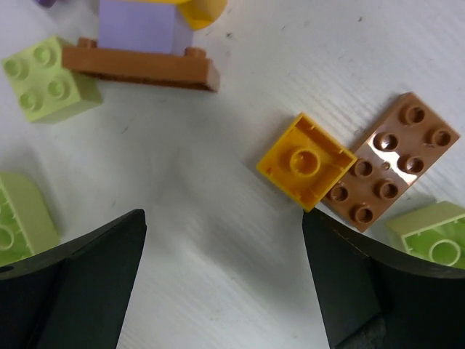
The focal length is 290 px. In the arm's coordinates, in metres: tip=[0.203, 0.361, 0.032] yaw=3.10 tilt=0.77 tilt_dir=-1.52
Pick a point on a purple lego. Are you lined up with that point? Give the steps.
Purple lego: at (133, 25)
Going straight down, the gripper lands at: (225, 210)
Gap right in the picture: about -0.030 m
Gap up in the picture: about 0.083 m
Picture right, in the arm's axes = (cos(yaw), sin(yaw)) = (cos(3.10), sin(3.10)) = (-0.999, 0.042)
Picture up, in the arm's axes = (-sin(yaw), cos(yaw)) = (-0.042, -0.999)
Move = gap right * picture right + gap up * picture up = -0.030 * (-0.999, 0.042) + 0.083 * (-0.042, -0.999) = (0.026, -0.084) m
Goal = tip + move = (0.203, 0.361) + (0.026, -0.084) = (0.229, 0.277) m
Length of the move = sqrt(0.026^2 + (-0.084)^2) = 0.088 m
Lined up (within 0.02 m)? 0.088 >= 0.02, so no
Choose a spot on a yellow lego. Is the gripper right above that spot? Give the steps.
Yellow lego: at (307, 161)
Going straight down, the gripper lands at: (225, 210)
Gap right in the picture: about 0.041 m
Gap up in the picture: about 0.027 m
Picture right, in the arm's axes = (cos(yaw), sin(yaw)) = (cos(3.10), sin(3.10)) = (-0.999, 0.042)
Picture up, in the arm's axes = (-sin(yaw), cos(yaw)) = (-0.042, -0.999)
Move = gap right * picture right + gap up * picture up = 0.041 * (-0.999, 0.042) + 0.027 * (-0.042, -0.999) = (-0.042, -0.025) m
Goal = tip + move = (0.203, 0.361) + (-0.042, -0.025) = (0.161, 0.336) m
Length of the move = sqrt((-0.042)^2 + (-0.025)^2) = 0.049 m
Lined up (within 0.02 m)? 0.049 >= 0.02, so no
